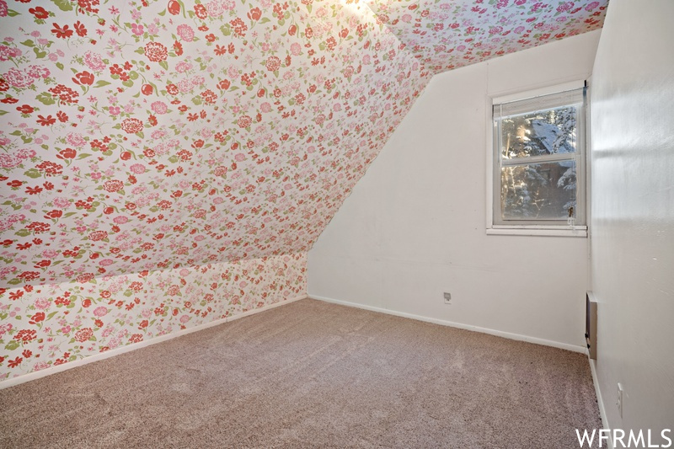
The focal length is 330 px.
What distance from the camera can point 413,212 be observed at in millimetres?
3199

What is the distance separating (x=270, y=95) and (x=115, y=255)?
156 centimetres

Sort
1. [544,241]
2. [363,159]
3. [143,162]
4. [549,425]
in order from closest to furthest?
[549,425] → [143,162] → [544,241] → [363,159]

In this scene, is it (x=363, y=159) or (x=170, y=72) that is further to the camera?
(x=363, y=159)

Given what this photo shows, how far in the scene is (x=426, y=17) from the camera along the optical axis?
2105mm

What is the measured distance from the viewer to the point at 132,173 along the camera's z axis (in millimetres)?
1906

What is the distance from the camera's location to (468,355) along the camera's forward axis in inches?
93.4

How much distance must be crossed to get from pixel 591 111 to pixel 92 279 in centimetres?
368

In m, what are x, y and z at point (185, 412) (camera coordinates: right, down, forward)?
(-0.79, 0.98, 1.73)

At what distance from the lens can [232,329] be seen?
299 cm

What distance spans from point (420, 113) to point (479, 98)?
524 millimetres

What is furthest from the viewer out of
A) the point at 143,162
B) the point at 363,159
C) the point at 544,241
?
the point at 363,159

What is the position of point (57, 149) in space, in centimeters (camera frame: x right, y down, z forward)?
(-133, -36, 158)

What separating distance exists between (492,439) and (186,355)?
2046mm

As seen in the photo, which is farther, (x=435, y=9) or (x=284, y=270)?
(x=284, y=270)

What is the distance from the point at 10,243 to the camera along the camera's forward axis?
1.82 meters

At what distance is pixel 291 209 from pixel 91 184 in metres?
1.63

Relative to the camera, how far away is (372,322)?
3.15 m

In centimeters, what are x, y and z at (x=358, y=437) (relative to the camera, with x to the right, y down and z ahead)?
(10, 98, 152)

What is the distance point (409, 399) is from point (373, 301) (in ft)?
5.62

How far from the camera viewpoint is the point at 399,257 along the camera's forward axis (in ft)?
10.9

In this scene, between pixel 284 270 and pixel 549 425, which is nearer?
pixel 549 425

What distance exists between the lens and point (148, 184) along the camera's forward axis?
79.8 inches
